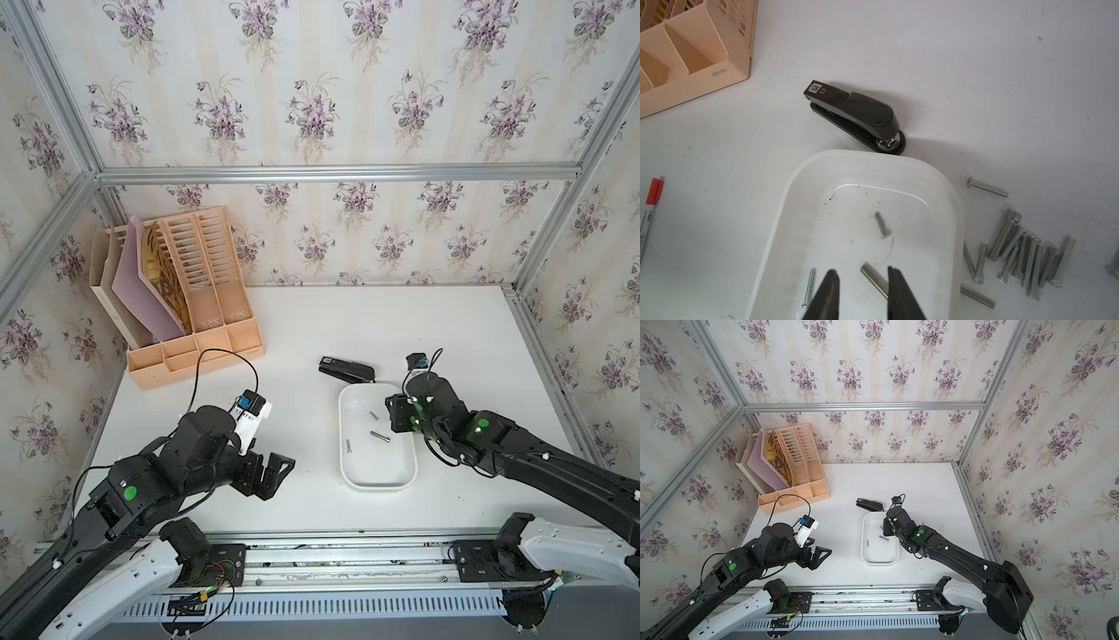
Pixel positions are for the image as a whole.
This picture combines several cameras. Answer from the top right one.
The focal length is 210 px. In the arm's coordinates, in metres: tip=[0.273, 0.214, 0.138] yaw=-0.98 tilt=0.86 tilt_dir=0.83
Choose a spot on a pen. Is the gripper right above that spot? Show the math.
Pen: pixel (644, 228)
Going straight down, the gripper lands at: (892, 263)
Offset right in the image ≈ -0.381 m
Offset up in the image ≈ 0.035 m
Image right, in the arm's axes = (cos(yaw), sin(yaw)) = (cos(-0.98), sin(-0.98)) = (0.557, -0.830)
Image up, in the arm's axes = (-sin(yaw), cos(yaw)) = (0.830, 0.557)
Move = offset right * image right + offset up * image up = -0.381 * (0.557, -0.830) + 0.035 * (0.830, 0.557) = (-0.183, 0.336) m
New position = tip + move = (0.273, 0.214) + (-0.183, 0.336) = (0.090, 0.550) m
Length of the move = sqrt((-0.183)^2 + 0.336^2) = 0.383 m
Lined up (within 0.02 m)? 0.383 >= 0.02, so no
